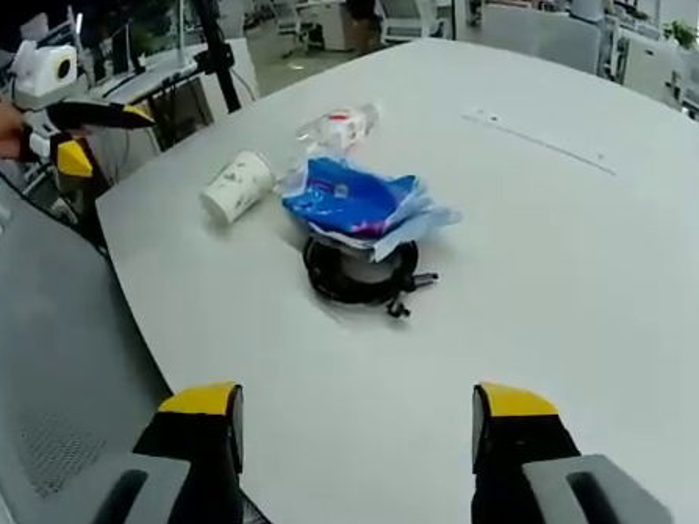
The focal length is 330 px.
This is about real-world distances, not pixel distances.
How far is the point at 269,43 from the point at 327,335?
513.7 cm

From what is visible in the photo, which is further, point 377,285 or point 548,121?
point 548,121

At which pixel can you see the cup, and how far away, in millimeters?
(236, 183), 362 millimeters

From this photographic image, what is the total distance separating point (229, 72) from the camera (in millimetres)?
685

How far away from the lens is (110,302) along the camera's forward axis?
339 mm

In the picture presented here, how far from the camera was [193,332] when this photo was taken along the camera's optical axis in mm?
291

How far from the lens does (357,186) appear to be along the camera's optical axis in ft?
1.078

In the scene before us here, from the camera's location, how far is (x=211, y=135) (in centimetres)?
60.1

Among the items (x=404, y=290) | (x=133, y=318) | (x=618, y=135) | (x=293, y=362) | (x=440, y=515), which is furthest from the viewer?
(x=618, y=135)

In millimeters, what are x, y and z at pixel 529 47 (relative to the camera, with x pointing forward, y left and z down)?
(837, -628, -730)

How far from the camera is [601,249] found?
0.927 ft

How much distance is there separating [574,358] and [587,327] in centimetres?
3.6

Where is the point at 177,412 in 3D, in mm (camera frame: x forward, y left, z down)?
(85, 53, 48)

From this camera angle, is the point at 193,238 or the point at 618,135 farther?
the point at 618,135

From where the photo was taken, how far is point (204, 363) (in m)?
0.268

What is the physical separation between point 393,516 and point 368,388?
10.2 centimetres

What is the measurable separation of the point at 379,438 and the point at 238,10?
5858mm

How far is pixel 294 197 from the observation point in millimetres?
342
